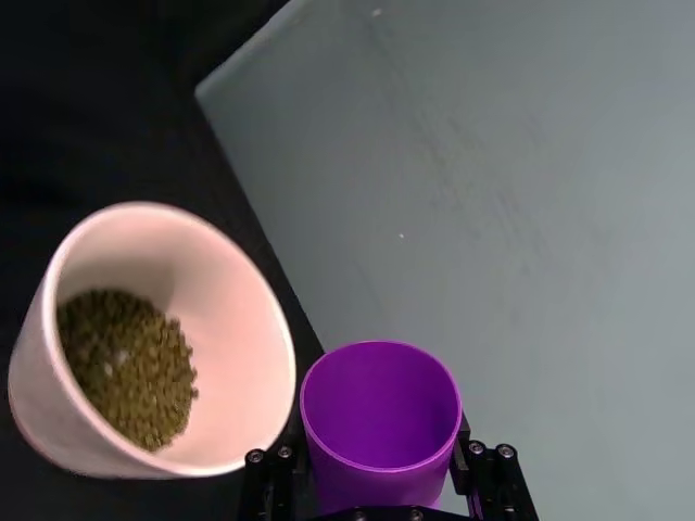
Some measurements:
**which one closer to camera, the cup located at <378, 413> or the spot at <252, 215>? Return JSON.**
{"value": "cup located at <378, 413>"}

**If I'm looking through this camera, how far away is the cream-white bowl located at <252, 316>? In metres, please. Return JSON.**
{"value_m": 0.262}

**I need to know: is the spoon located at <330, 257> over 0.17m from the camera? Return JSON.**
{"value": null}

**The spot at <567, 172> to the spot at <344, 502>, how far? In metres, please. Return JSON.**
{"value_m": 0.584}

